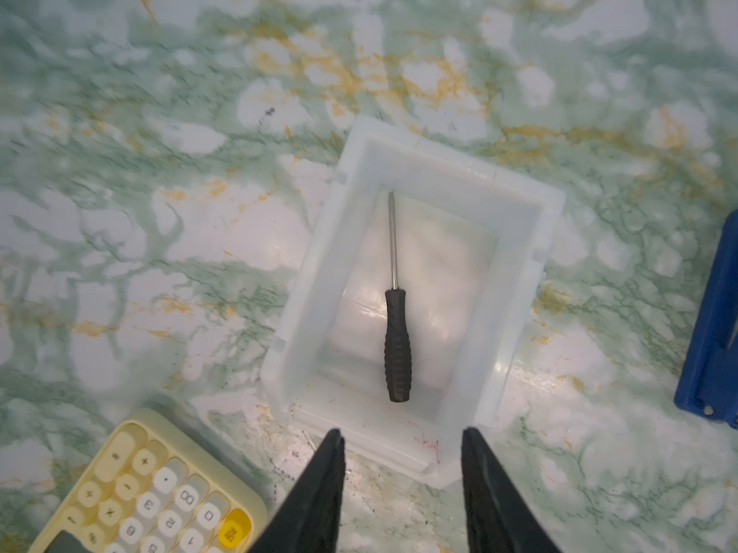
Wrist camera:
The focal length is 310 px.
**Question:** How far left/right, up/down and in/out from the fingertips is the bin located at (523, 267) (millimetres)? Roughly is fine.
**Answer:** Head 71 mm right, 13 mm up and 85 mm forward.

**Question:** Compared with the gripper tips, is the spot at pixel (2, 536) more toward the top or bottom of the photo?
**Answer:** The spot at pixel (2, 536) is closer to the bottom edge than the gripper tips.

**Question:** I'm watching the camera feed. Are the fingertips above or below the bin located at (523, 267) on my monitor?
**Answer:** The fingertips appear below the bin located at (523, 267) in the frame.

